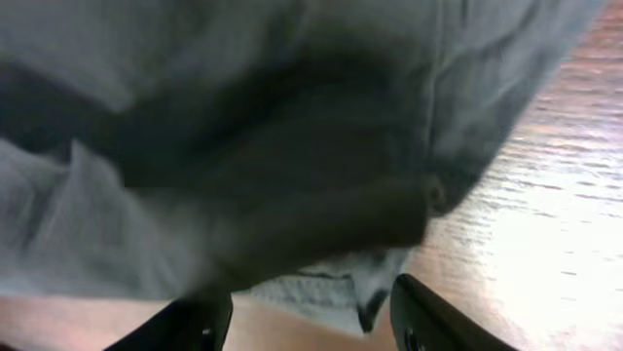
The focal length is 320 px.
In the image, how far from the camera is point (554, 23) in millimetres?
69

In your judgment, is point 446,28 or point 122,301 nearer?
point 446,28

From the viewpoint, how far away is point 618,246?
85mm

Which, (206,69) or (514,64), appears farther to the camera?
(206,69)

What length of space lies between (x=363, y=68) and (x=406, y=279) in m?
0.059

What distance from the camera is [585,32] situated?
6.9 centimetres

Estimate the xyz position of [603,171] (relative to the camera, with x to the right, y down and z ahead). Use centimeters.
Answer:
(7.4, -0.1, 7.9)

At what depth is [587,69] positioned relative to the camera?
71mm

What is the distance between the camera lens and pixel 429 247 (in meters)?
0.102

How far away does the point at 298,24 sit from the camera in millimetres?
84

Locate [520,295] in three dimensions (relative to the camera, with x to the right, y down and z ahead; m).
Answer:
(0.068, 0.039, 0.100)

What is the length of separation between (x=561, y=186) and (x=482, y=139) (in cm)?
2.4

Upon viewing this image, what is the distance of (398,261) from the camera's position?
0.107m

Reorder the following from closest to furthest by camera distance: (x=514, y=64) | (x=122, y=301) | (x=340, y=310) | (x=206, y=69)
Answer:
(x=514, y=64) < (x=206, y=69) < (x=340, y=310) < (x=122, y=301)

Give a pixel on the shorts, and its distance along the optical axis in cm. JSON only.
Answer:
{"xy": [243, 127], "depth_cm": 10.2}

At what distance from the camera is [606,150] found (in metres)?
0.077

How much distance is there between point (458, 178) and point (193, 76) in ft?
0.281

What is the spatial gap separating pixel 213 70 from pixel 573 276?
0.405 feet
